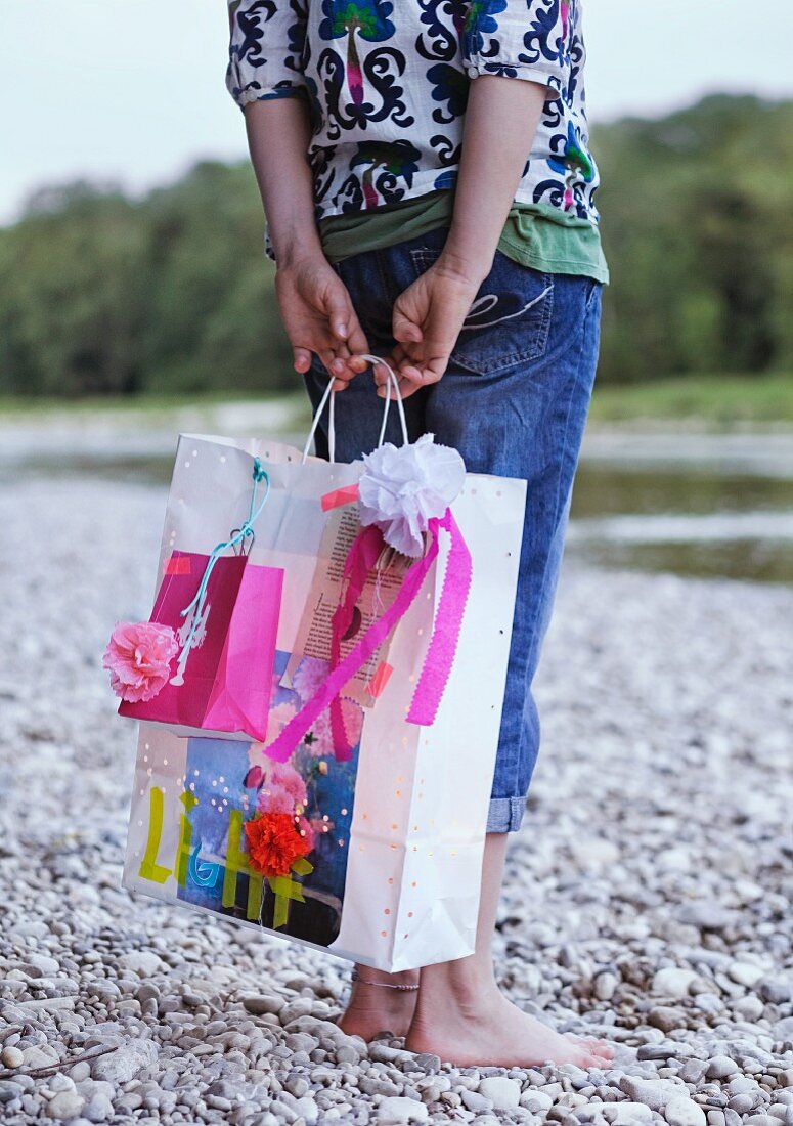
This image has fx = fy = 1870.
lens-to-ankle bracelet distance (m) ... 1.89
width across the small pink pom pom at x=139, y=659 (m) ... 0.08
width across the white tissue paper pom pom at x=409, y=490 (m) ... 0.09
breadth of the decorated paper bag at x=359, y=751 (m) ... 0.32
